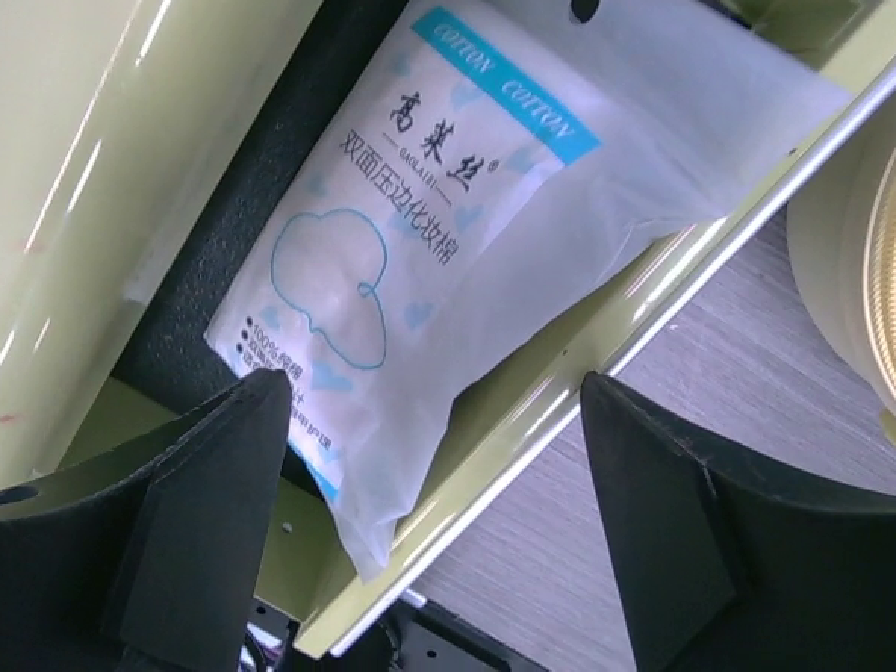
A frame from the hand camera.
### Project the fingertip-to-white packet vector onto the approach axis: how long is it?
A. 0.05 m B. 0.03 m
B.

### Relative to the gripper, is the white packet on the left?
A. Yes B. No
B.

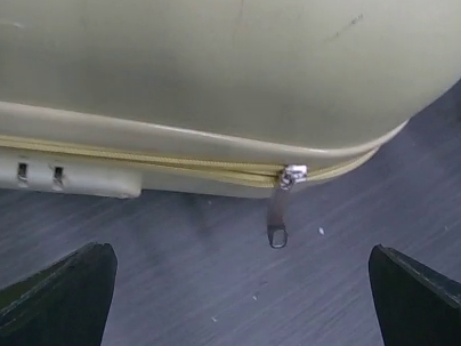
### Project the fingertip-to-suitcase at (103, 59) vector onto the approach axis: how long is it?
A. 0.03 m B. 0.01 m C. 0.05 m
C.

### Relative to the gripper, is the suitcase on the left?
A. No B. Yes
B.

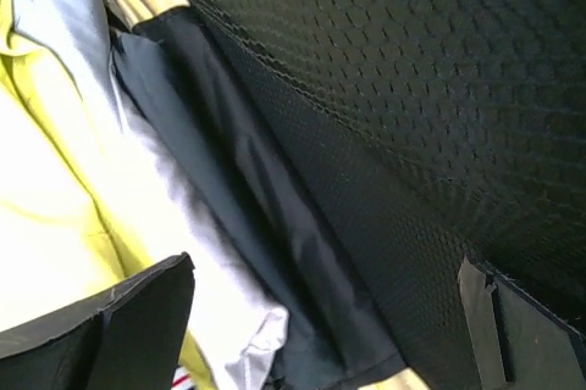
### Project the fingertip-to-yellow garment at (72, 221) vector onto the approach axis: how long is it?
A. 0.04 m B. 0.03 m C. 0.02 m D. 0.06 m
D.

### Relative to the gripper, is the yellow garment at (72, 221) on the left?
A. Yes B. No
A.

